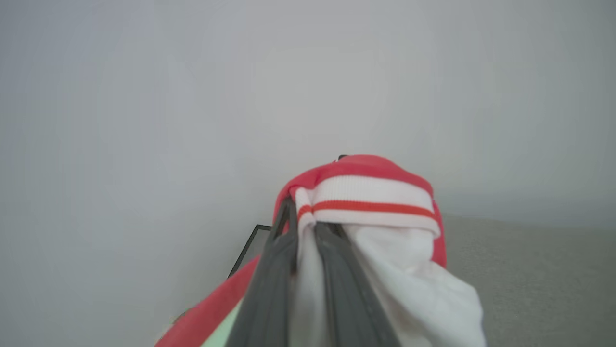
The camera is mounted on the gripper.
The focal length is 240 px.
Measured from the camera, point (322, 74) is 45.4cm away.
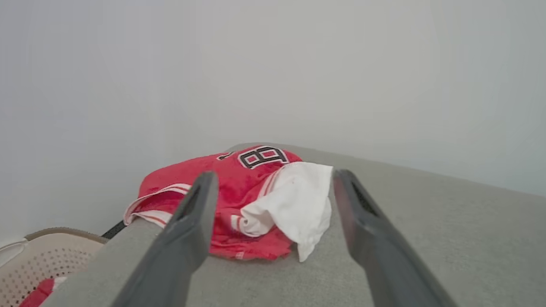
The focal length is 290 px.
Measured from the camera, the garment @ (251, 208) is 28.7cm away.
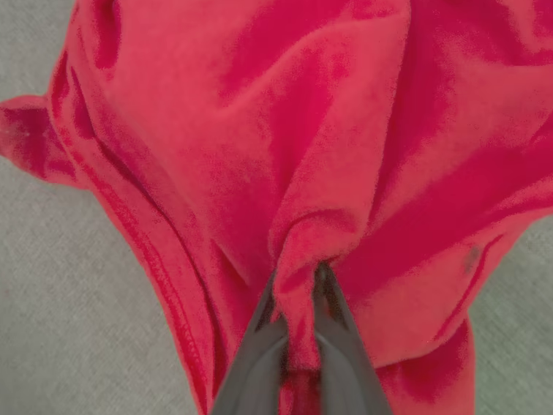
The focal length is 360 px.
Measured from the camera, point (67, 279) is 16.8cm away.
